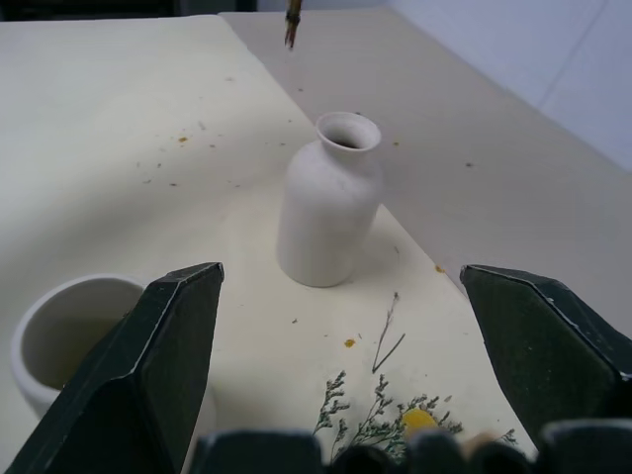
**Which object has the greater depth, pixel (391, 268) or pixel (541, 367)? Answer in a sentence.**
When pixel (391, 268) and pixel (541, 367) are compared by camera distance, the farther is pixel (391, 268).

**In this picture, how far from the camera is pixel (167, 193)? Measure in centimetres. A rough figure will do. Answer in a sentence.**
In this image, the depth of pixel (167, 193) is roughly 39 centimeters.

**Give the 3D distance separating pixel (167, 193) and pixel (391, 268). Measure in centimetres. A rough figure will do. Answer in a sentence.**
The real-world distance between pixel (167, 193) and pixel (391, 268) is approximately 23 centimeters.

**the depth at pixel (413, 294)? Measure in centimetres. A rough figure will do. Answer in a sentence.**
As far as I can tell, pixel (413, 294) is 37 centimeters from the camera.

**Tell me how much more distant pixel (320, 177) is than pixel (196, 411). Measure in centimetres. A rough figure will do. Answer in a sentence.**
Along the depth axis, pixel (320, 177) lies beyond pixel (196, 411) by 19 centimeters.

